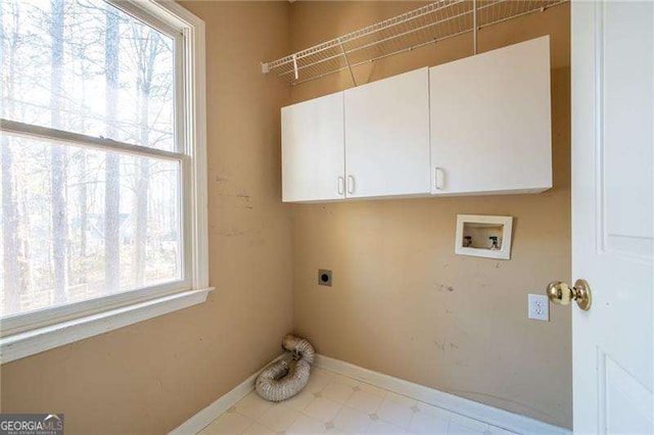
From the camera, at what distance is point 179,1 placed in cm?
128

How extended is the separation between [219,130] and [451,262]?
5.04 ft

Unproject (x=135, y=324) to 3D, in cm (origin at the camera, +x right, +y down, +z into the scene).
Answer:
(-84, 47, 113)

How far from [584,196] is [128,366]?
1710 millimetres

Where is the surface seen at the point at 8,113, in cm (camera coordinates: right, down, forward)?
(-107, -35, 87)

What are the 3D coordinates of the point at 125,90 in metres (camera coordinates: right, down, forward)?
(-0.91, -0.57, 1.16)

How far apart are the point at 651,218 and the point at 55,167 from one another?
1668mm

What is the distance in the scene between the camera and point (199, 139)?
1.37 meters

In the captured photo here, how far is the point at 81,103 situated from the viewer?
1.03 m

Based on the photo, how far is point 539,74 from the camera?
1019 mm

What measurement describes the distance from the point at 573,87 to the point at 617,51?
0.18 meters

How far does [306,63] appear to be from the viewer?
1859mm

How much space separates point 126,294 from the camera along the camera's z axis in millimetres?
1134

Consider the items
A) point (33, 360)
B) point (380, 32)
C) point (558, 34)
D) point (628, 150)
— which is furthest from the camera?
point (380, 32)

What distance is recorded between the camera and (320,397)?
1.60 meters

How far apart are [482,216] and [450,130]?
53 cm

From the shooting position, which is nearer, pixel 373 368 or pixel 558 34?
pixel 558 34

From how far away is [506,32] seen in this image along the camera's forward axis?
52.5 inches

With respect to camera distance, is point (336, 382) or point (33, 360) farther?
point (336, 382)

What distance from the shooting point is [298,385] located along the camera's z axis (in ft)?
5.32

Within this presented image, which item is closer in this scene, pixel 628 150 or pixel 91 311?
pixel 628 150

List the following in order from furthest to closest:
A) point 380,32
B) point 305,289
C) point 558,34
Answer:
1. point 305,289
2. point 380,32
3. point 558,34

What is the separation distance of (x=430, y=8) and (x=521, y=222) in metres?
1.24
